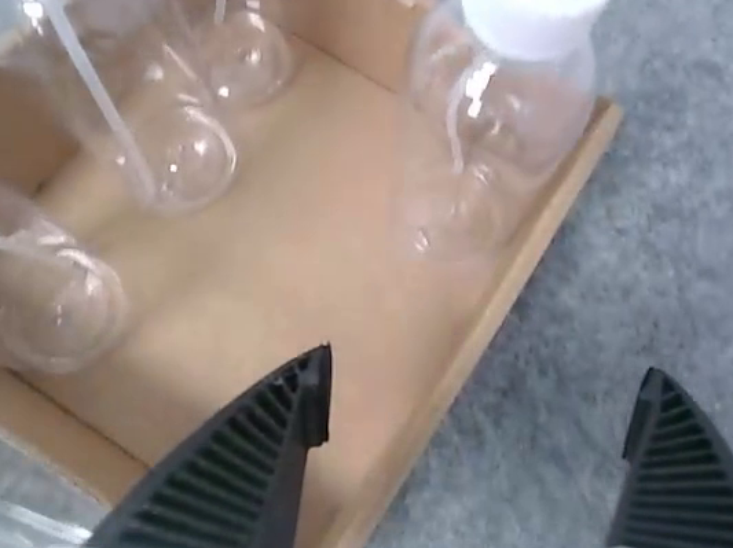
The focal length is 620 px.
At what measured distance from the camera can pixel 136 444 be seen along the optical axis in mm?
195

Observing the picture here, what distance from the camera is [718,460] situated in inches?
3.71

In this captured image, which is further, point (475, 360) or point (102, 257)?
point (102, 257)

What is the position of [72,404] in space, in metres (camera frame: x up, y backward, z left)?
(-0.041, -0.200, 0.092)

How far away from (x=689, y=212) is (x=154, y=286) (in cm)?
18.8

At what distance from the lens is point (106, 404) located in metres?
0.199

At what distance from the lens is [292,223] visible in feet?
0.705

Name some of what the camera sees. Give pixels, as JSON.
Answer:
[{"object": "capped bottle", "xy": [516, 63]}]

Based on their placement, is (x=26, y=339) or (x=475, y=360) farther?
(x=26, y=339)

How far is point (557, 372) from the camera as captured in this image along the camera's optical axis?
0.661 ft

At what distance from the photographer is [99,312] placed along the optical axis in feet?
0.667

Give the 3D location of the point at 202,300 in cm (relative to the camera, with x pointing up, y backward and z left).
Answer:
(-0.9, -20.8, 5.4)

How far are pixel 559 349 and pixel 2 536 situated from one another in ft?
0.588

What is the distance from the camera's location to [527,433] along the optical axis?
19.6cm

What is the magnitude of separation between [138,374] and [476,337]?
11.3 cm

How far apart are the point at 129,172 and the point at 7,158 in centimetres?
3.6

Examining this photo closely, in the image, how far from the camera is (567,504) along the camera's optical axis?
0.621 feet
